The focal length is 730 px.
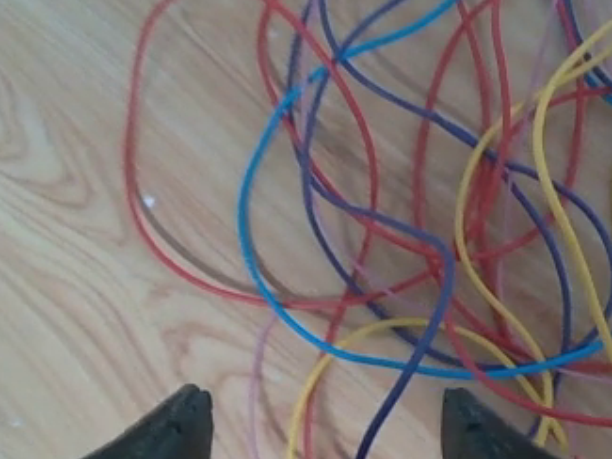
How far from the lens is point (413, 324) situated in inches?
7.65

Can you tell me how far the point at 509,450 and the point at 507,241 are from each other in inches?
3.81

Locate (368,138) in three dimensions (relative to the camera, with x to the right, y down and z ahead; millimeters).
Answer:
(18, -25, 209)

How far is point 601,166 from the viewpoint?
19.2cm

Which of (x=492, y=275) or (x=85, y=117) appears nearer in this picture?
(x=492, y=275)

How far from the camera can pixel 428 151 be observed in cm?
20.4

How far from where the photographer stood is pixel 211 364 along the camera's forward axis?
0.680 feet

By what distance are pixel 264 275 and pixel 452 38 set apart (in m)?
0.09

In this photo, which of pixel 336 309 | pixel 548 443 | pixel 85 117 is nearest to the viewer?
pixel 548 443

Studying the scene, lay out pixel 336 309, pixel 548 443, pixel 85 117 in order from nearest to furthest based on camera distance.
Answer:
pixel 548 443, pixel 336 309, pixel 85 117

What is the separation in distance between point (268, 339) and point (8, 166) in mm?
103

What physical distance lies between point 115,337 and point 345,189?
0.08 meters

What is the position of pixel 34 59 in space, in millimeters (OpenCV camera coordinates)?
(-86, -54, 243)

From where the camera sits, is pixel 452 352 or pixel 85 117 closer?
pixel 452 352

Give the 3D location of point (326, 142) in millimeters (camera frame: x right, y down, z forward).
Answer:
(6, -24, 212)

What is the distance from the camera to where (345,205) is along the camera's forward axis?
205 millimetres

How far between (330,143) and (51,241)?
0.09m

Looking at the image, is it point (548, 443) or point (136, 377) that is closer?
point (548, 443)

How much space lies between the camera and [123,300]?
218 mm

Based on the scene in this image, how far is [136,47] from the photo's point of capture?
0.768ft

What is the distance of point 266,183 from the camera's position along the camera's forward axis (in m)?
0.21

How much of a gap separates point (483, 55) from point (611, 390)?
0.10 m

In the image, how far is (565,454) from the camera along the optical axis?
17.9cm
